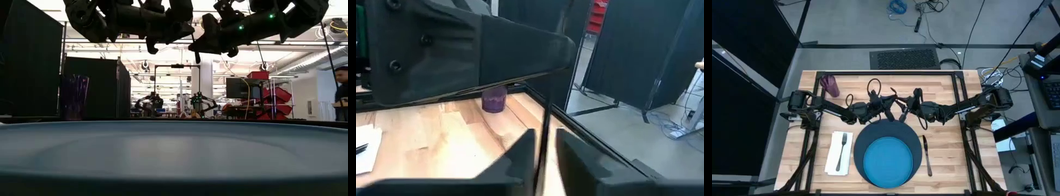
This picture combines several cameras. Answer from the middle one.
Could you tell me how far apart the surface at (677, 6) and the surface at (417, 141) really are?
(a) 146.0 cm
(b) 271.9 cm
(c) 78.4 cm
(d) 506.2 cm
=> b
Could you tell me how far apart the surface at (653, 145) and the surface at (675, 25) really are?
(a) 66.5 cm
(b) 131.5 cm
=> b
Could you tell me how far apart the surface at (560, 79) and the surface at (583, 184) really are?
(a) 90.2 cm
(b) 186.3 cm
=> b
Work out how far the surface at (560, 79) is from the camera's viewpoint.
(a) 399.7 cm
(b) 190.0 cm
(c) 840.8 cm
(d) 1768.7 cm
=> b
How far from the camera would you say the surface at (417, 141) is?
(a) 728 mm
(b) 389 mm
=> b
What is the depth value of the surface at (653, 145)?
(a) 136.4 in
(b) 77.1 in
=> b
